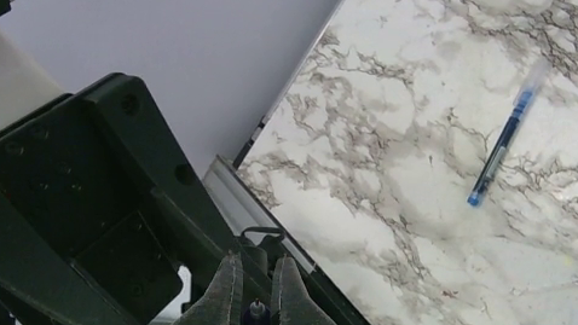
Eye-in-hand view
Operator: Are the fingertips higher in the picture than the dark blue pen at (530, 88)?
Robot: no
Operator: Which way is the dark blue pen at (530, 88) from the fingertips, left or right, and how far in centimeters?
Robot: 22.9 to the right
